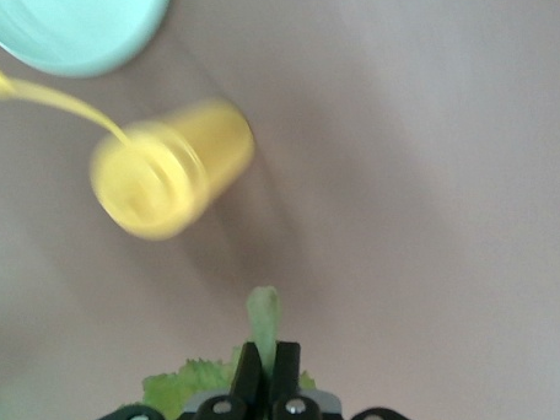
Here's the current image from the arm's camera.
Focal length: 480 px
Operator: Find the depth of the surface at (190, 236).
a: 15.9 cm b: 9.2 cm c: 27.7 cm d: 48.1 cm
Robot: d
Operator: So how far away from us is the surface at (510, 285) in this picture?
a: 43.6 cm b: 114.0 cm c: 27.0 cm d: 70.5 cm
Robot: a
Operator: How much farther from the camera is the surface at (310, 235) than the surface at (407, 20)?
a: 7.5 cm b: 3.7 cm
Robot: a
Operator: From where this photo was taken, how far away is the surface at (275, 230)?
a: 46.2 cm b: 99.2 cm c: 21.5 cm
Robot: a
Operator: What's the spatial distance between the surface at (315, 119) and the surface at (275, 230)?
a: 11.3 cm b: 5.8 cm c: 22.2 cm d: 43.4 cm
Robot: a
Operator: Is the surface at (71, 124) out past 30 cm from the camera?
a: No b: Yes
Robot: b
